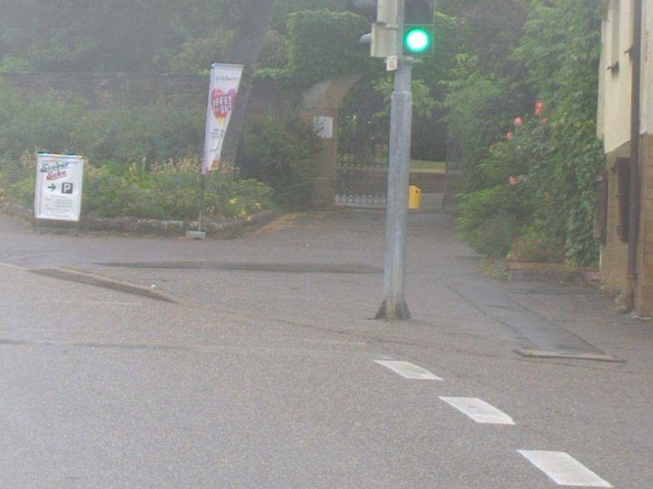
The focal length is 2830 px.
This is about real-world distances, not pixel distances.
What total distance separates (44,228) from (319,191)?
9.50 metres

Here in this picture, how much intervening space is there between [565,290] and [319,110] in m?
19.0

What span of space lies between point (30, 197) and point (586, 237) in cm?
1244

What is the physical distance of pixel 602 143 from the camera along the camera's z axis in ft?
105

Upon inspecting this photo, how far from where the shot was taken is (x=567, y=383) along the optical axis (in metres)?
19.6

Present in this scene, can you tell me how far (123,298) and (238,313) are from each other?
1559 mm

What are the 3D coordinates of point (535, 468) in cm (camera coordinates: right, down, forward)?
(103, 110, 1410)

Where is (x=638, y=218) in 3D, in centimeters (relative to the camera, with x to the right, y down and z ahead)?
(338, -29, 3092)

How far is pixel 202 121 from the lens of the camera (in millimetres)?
46109

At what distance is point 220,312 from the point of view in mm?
25133

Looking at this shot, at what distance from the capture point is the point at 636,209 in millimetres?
30943

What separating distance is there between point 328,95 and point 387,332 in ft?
83.8

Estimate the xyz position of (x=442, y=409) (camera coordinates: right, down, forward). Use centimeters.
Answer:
(69, 97, 1695)

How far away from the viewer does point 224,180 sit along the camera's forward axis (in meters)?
40.6

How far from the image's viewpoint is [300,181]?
46.9m

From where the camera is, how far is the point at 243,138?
3945 centimetres

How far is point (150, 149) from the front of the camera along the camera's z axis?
1804 inches

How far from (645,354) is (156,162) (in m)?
21.6
